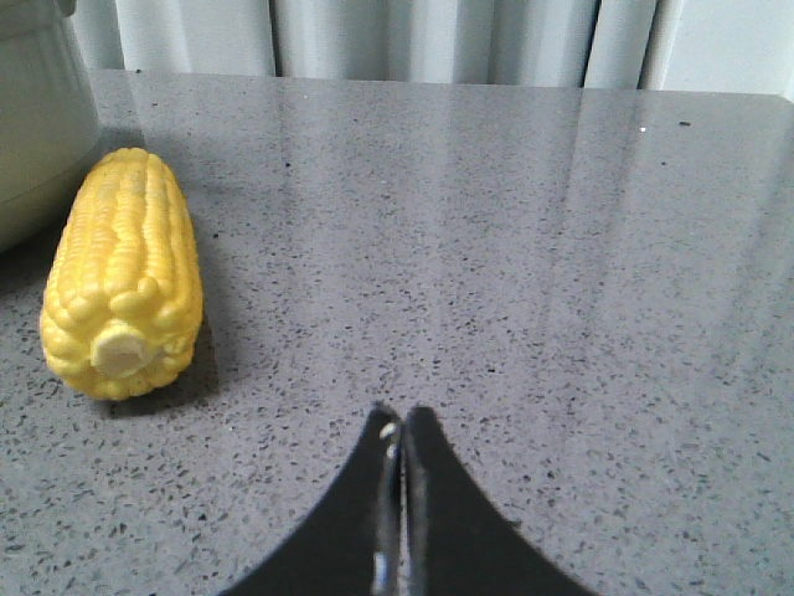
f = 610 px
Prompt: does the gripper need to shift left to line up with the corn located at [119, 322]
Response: yes

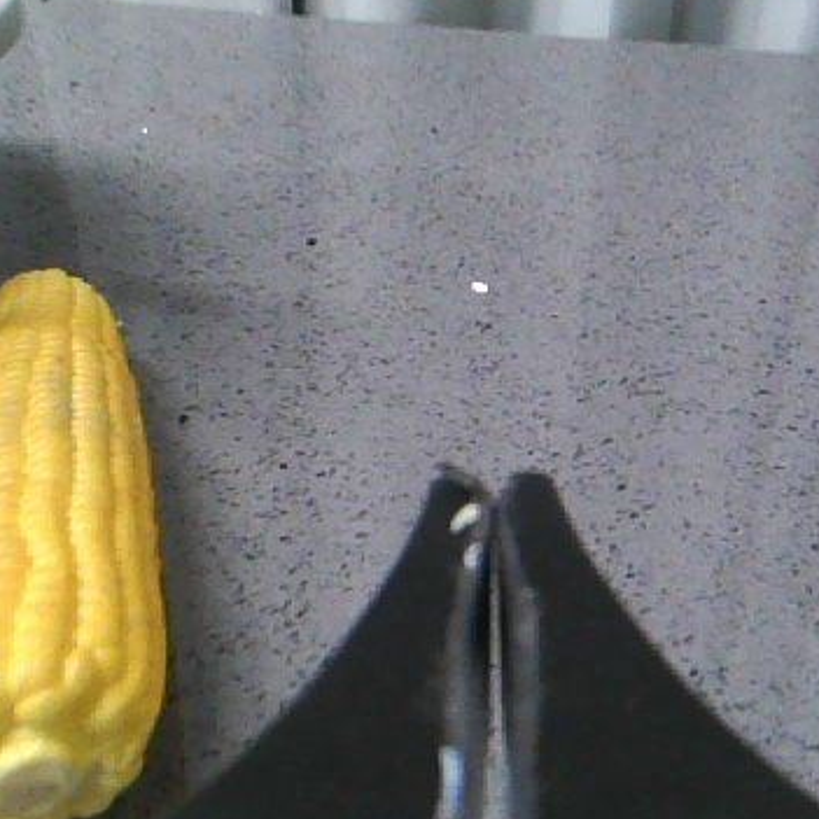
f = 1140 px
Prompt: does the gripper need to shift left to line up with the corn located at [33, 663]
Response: yes

